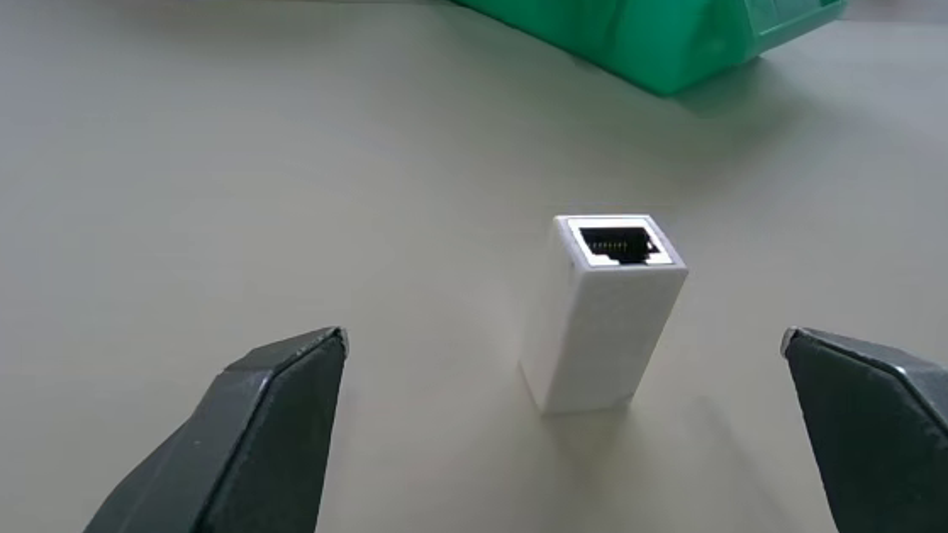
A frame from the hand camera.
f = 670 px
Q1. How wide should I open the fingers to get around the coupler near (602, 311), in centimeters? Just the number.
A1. 2.5

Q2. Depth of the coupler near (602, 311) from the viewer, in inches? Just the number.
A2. 4.5

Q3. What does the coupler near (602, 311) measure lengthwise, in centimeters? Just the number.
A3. 3.9

